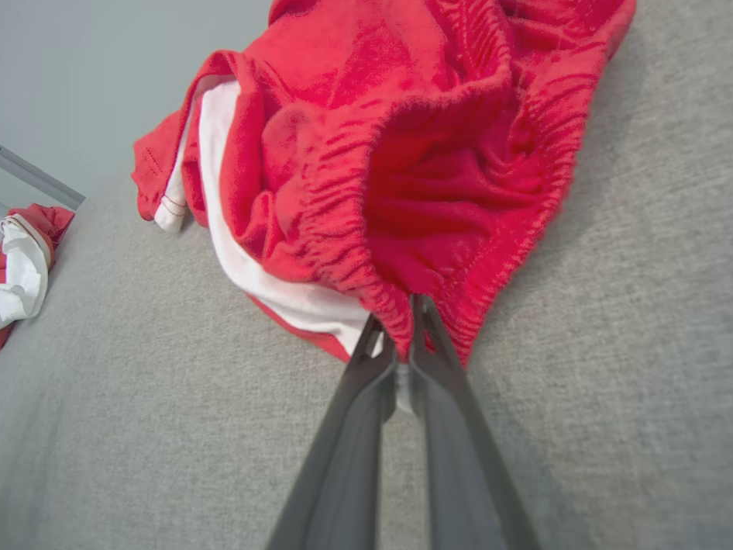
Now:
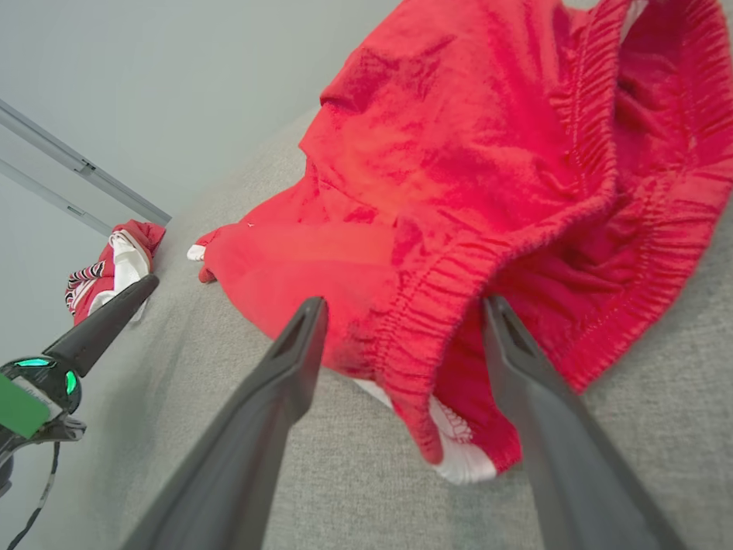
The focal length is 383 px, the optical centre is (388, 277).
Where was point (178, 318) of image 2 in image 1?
[75, 312]
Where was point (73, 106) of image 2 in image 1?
out of view
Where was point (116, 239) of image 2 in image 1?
[7, 225]
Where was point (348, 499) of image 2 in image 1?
[238, 511]
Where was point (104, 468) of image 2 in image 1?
out of view
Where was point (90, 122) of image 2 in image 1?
out of view
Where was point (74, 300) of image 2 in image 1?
out of view
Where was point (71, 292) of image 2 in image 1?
out of view
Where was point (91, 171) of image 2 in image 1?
out of view
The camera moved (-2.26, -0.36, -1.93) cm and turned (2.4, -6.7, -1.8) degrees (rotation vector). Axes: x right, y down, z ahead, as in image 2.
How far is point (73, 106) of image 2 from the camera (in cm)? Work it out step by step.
Same point in image 1: out of view, so can't triangulate
Depth ≈ 82.1 cm
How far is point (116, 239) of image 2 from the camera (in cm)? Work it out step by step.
Same point in image 1: (7, 225)
Lens distortion: too large to triangulate
Depth ≈ 41.8 cm
